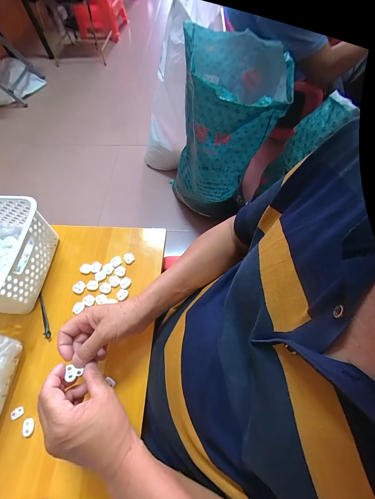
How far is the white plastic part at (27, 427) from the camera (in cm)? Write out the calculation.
Opposite edges: (28, 417), (28, 437)
Actual size ≈ 3.1 cm
Apparent size = 437 − 417 = 20 px
Focal length ≈ 220 px
Depth = focal length × actual size ÷ apparent size = 220 × 3.1 ÷ 20 = 34.1 cm
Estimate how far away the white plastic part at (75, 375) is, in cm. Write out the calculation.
Opposite edges: (65, 373), (82, 373)
Actual size ≈ 2.5 cm
Apparent size = 82 − 65 = 17 px
Depth = focal length × actual size ÷ apparent size = 220 × 2.5 ÷ 17 = 32.4 cm
